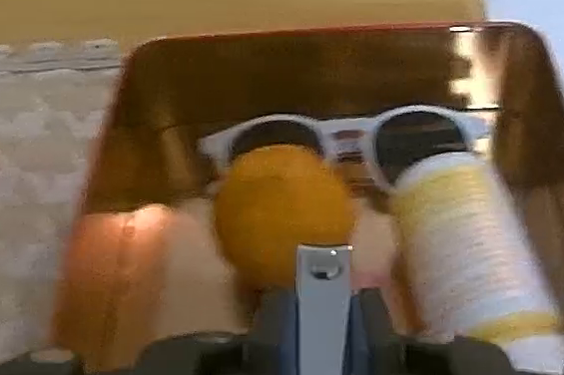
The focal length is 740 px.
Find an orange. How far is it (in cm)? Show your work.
Location: (279, 199)
Endpoints: (224, 253), (332, 169)
Size in pixels = √((332 − 224)² + (253 − 169)²) = 137 px
Actual size ≈ 5.0 cm
Distance from the camera = focal length × actual size / size in pixels = 740 × 5.0 / 137 = 27.0 cm
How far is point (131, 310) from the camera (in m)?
0.285
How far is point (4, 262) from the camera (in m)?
0.312
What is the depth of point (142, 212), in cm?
31.4
